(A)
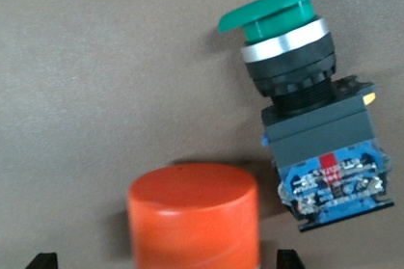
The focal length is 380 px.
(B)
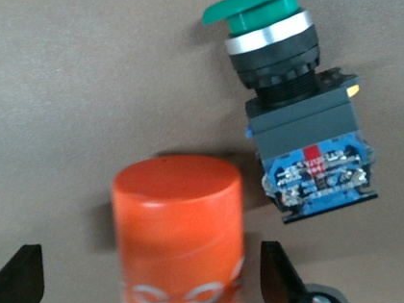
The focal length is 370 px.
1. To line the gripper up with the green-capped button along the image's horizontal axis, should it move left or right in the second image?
Right
